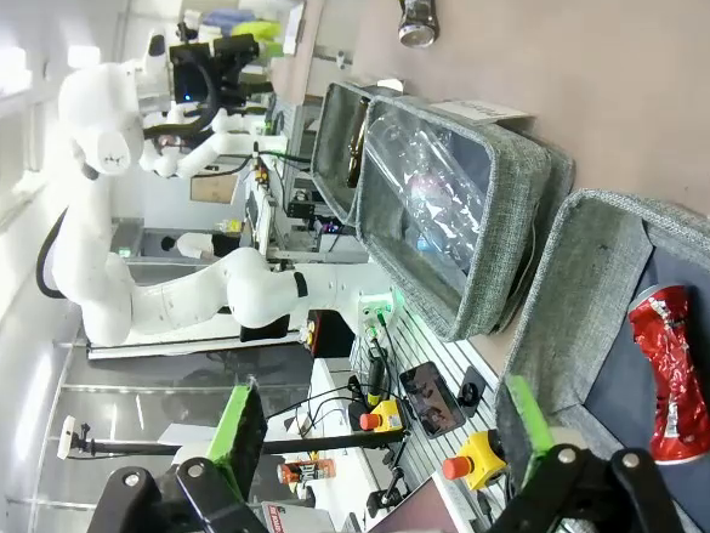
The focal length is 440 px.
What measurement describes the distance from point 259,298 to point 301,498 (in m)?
0.82

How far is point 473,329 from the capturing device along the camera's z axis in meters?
0.44

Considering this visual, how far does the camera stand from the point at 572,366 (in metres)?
0.36

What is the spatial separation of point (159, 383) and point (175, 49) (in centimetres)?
347.5

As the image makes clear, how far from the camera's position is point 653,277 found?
0.958 ft

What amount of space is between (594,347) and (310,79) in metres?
2.42

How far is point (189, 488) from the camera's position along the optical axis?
0.09 meters

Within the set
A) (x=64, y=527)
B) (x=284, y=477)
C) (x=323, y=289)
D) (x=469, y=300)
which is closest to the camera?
(x=469, y=300)

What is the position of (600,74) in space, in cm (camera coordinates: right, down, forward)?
(23.0, -18.3, 34.3)

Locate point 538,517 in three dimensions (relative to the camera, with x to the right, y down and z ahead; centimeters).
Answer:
(3.7, 5.1, 7.3)

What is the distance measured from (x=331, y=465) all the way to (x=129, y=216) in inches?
210.52

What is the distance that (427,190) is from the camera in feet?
1.83

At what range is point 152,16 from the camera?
4.05 m

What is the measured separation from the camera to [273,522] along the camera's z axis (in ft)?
3.40

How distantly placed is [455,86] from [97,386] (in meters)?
3.71

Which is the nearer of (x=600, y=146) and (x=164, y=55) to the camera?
(x=600, y=146)

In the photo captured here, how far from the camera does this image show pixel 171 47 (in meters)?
0.54

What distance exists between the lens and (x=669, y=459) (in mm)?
221

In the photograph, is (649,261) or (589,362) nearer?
(649,261)

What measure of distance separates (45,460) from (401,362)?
315.3 centimetres

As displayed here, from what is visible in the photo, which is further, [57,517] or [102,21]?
[102,21]

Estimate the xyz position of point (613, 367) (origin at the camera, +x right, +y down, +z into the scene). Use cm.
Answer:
(22.3, 8.7, 32.7)

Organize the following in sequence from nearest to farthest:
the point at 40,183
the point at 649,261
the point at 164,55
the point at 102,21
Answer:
1. the point at 649,261
2. the point at 164,55
3. the point at 40,183
4. the point at 102,21
